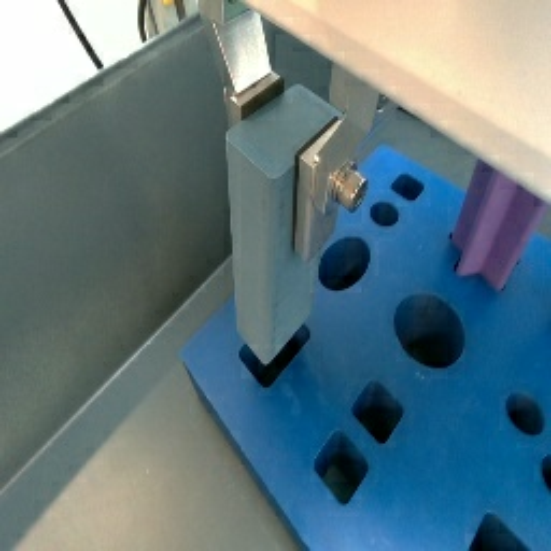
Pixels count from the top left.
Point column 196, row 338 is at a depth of 230 millimeters.
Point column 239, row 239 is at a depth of 145 millimeters.
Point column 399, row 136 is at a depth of 396 millimeters.
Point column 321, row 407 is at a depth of 198 millimeters.
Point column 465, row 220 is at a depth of 230 millimeters.
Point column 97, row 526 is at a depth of 223 millimeters.
